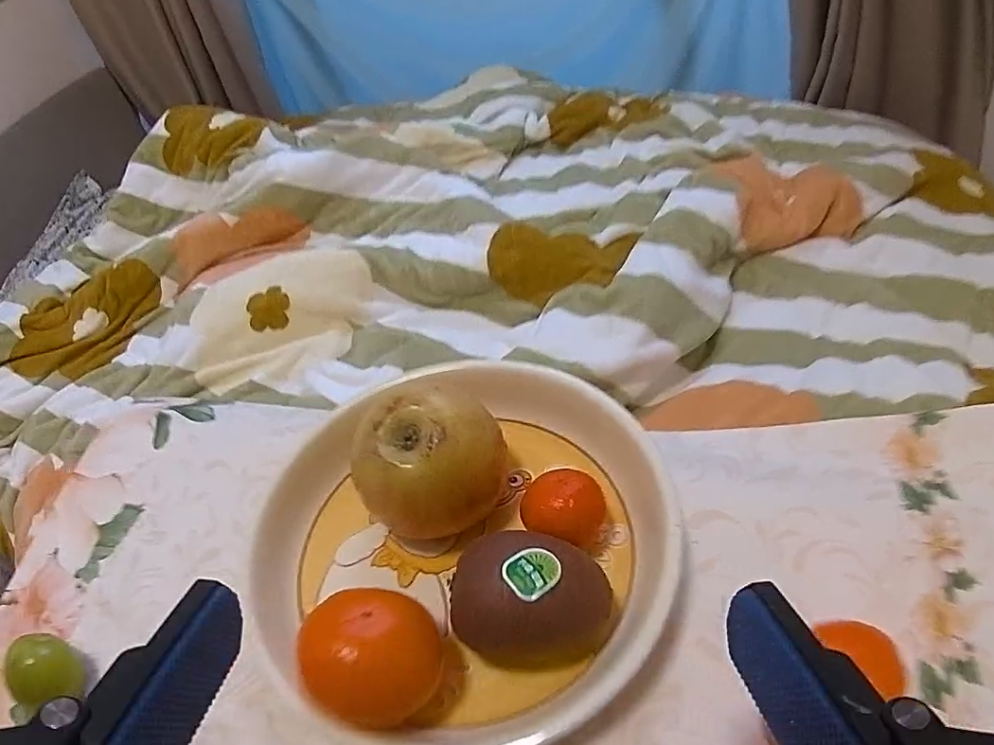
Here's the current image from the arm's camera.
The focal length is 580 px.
Q: If a person looks straight into the lens, is the kiwi on their right side relative to the orange at (x=371, y=647)? Format: JSON
A: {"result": "no"}
Q: If the orange at (x=371, y=647) drifted to the right in the image and the kiwi didn't move, would the two get closer horizontally? Format: JSON
A: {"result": "yes"}
Q: If an opening were sized for the plate at (x=539, y=403) but the orange at (x=371, y=647) needed to pass through, would it be too wide or too narrow? Format: JSON
A: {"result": "too wide"}
Q: Would a sleeve tailored to the plate at (x=539, y=403) be too loose on the kiwi? Format: JSON
A: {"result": "yes"}
